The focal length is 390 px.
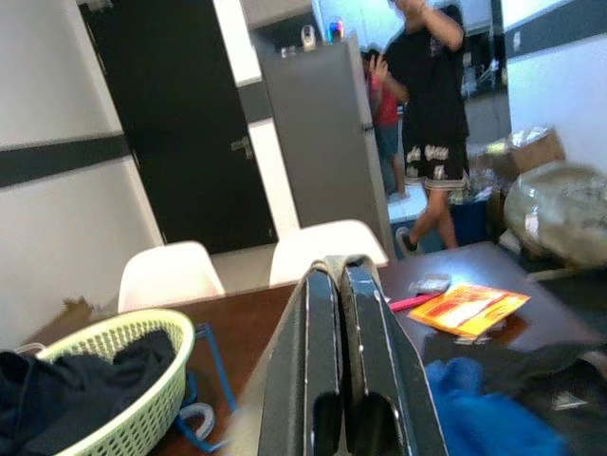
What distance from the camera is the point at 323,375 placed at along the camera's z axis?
0.224 ft

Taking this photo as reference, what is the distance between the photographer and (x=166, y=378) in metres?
0.449

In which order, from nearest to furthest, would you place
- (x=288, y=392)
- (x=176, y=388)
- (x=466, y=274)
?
1. (x=288, y=392)
2. (x=176, y=388)
3. (x=466, y=274)

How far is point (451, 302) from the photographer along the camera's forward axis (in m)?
0.615

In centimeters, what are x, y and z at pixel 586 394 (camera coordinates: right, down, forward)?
(26.8, 16.1, 36.9)

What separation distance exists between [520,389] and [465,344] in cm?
11.4

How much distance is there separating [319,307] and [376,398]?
2.3 centimetres

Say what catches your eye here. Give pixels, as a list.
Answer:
- green basket [122,398]

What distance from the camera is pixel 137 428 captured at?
0.406 metres

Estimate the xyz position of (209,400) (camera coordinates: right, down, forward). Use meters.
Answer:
(-0.136, 0.242, 0.538)

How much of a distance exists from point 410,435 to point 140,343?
605 millimetres

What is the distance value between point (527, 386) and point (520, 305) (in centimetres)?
18.0

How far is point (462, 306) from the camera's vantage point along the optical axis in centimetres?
59.7

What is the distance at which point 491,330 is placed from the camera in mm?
537

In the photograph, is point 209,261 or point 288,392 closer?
point 288,392

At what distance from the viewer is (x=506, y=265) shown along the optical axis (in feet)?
2.269

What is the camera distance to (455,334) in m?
0.552
